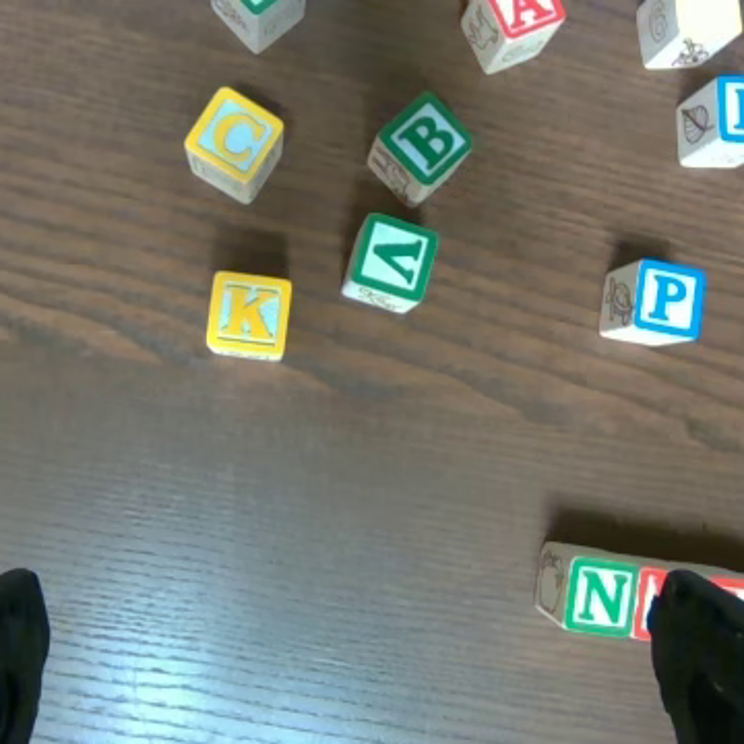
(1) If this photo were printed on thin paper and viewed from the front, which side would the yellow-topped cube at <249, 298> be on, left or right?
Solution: Left.
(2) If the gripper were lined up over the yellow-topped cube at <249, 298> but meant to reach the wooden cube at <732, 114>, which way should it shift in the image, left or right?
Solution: Right.
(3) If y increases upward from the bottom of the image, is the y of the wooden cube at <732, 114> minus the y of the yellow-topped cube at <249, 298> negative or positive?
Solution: Positive.
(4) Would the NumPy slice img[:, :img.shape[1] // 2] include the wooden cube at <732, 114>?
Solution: No.
